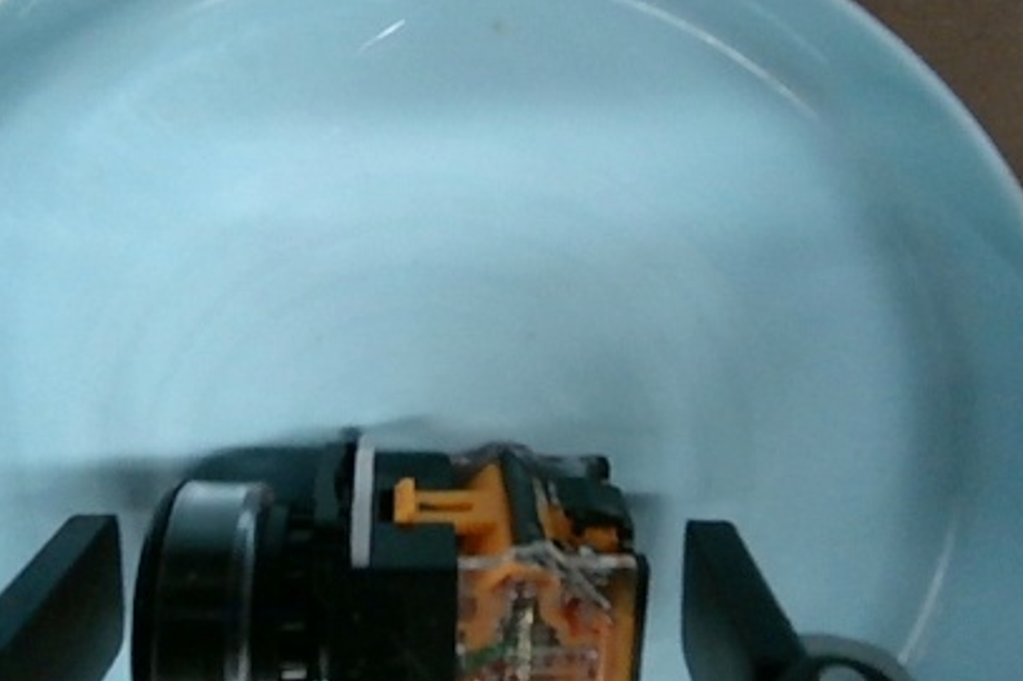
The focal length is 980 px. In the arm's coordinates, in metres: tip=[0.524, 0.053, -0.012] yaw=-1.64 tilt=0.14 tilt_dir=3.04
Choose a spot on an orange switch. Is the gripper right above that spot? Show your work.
Orange switch: at (483, 624)
Where the gripper would land: (401, 575)
Error right in the picture ≈ 0.014 m
Error up in the picture ≈ 0.015 m (as if seen from straight overhead; perspective puts the point's pixel below the landing spot)
Picture right, in the arm's axes = (cos(yaw), sin(yaw)) = (cos(-1.64), sin(-1.64)) = (-0.069, -0.998)
Picture up, in the arm's axes = (-sin(yaw), cos(yaw)) = (0.998, -0.069)
Move = error right × picture right + error up × picture up = 0.014 × (-0.069, -0.998) + 0.015 × (0.998, -0.069) = (0.014, -0.015) m
Target = tip + move = (0.524, 0.053) + (0.014, -0.015) = (0.538, 0.038) m
Length of the move = √(0.014² + (-0.015)²) = 0.021 m
Lined up (within 0.02 m)? 0.021 ≥ 0.02, so no
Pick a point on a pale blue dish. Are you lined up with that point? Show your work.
Pale blue dish: at (405, 169)
Where the gripper would land: (401, 575)
Error right in the picture ≈ 0.004 m
Error up in the picture ≈ 0.071 m
Picture right, in the arm's axes = (cos(yaw), sin(yaw)) = (cos(-1.64), sin(-1.64)) = (-0.069, -0.998)
Picture up, in the arm's axes = (-sin(yaw), cos(yaw)) = (0.998, -0.069)
Move = error right × picture right + error up × picture up = 0.004 × (-0.069, -0.998) + 0.071 × (0.998, -0.069) = (0.071, -0.009) m
Target = tip + move = (0.524, 0.053) + (0.071, -0.009) = (0.595, 0.044) m
Length of the move = √(0.071² + (-0.009)²) = 0.072 m
Lined up (within 0.02 m)? 0.072 ≥ 0.02, so no
